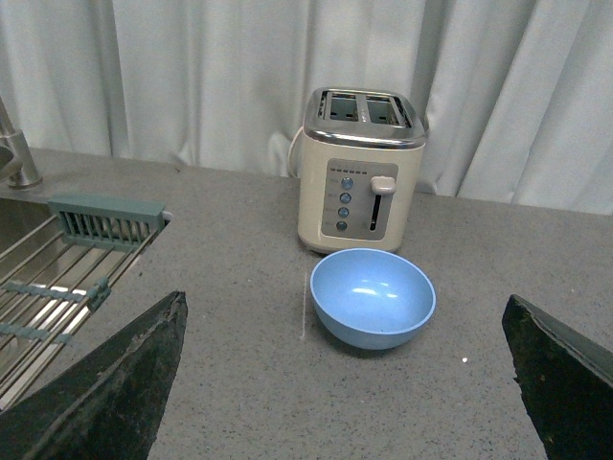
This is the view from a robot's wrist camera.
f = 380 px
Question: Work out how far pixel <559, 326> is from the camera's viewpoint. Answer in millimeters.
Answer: 84 millimeters

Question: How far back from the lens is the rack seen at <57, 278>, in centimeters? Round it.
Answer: 58 centimeters

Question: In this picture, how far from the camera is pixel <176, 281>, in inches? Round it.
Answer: 19 inches

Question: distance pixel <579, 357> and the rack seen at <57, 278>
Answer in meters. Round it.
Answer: 0.66 meters

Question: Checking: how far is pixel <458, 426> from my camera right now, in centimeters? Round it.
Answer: 34 centimeters

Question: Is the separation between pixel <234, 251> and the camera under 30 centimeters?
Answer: nope

